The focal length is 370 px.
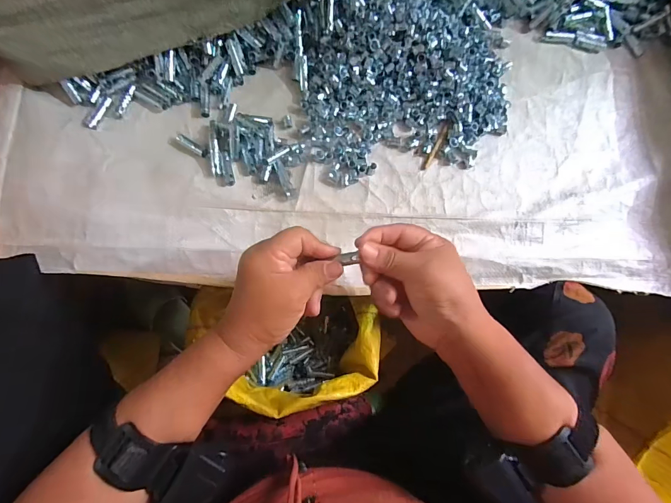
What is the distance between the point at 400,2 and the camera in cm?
42.3

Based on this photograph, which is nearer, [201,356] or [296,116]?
[201,356]

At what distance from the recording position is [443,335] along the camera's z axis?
29.5cm

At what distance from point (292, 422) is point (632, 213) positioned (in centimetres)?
49.3

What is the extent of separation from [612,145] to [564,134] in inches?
2.48

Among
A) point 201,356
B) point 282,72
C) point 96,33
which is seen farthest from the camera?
point 282,72

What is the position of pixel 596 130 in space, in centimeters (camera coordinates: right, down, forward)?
(32.7, -15.2, 46.0)

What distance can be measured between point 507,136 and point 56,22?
0.50 meters

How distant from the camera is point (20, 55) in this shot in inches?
14.92

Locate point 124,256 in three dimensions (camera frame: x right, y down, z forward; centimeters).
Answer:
(-21.5, 0.5, 37.4)

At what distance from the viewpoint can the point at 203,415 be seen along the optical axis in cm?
29.6

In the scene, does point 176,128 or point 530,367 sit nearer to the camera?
point 530,367

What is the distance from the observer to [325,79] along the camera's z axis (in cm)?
42.7

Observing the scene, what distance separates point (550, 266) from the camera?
41.9cm

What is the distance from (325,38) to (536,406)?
429 mm

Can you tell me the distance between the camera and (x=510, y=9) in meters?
0.48

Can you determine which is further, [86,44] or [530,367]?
[86,44]

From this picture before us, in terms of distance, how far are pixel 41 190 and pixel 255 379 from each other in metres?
0.35

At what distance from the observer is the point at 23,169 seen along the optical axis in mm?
387

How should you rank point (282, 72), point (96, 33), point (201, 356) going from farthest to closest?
point (282, 72) > point (96, 33) > point (201, 356)

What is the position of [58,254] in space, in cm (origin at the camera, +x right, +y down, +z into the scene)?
(-28.3, 0.3, 37.4)

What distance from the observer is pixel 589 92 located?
0.47 m

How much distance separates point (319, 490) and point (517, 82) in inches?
20.26
